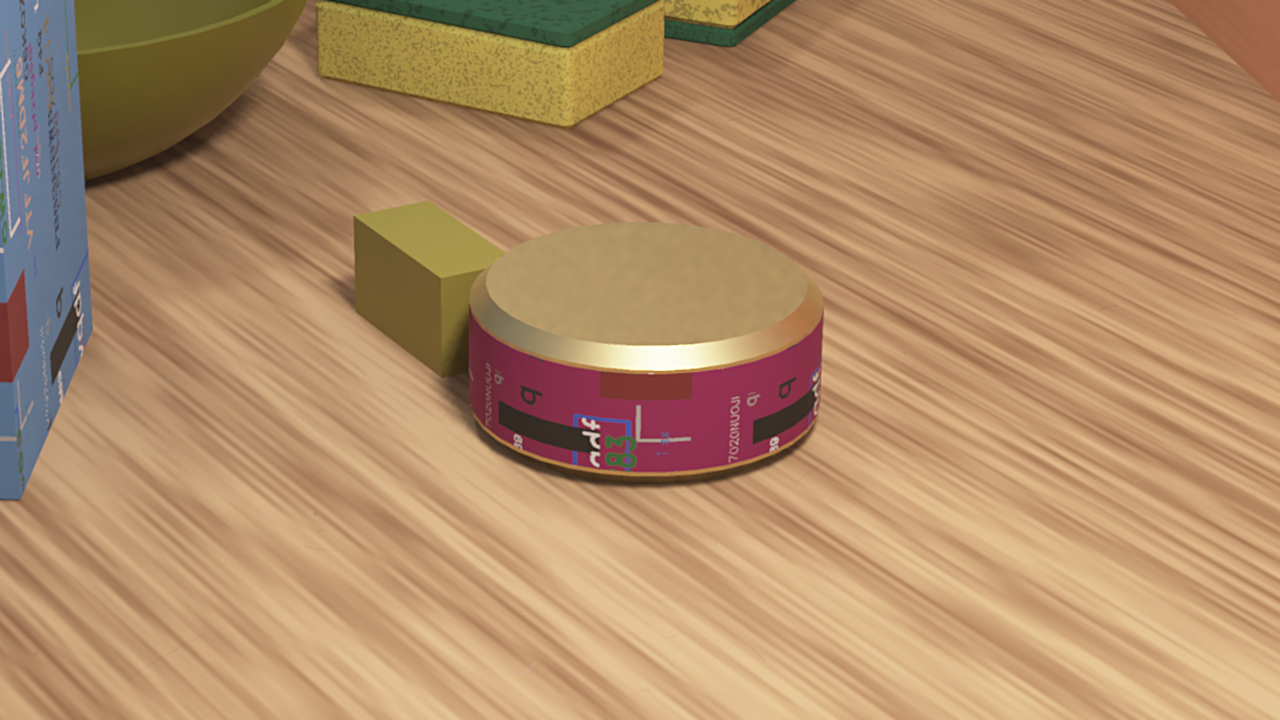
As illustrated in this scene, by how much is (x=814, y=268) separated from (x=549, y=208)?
84 mm

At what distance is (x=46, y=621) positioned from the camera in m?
0.689

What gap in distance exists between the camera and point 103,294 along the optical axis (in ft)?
2.793

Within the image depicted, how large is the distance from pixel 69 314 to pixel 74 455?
0.047 metres

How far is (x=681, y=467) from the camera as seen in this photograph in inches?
29.47

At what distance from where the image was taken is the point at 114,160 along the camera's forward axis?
90.7cm

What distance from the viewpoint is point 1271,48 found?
100.7 cm

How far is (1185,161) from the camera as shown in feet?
3.133

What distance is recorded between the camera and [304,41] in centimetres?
104.3

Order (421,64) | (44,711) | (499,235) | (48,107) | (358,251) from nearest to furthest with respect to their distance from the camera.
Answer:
(44,711), (48,107), (358,251), (499,235), (421,64)

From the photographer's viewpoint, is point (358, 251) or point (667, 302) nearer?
point (667, 302)

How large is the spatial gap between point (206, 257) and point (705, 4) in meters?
0.232

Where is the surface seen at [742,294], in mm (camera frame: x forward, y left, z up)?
(768, -24, 16)

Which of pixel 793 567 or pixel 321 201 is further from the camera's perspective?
pixel 321 201

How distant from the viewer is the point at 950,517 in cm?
74.1

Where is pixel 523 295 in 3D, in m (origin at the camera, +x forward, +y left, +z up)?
(0.766, 0.028, 0.015)

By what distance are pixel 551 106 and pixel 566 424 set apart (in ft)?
0.783

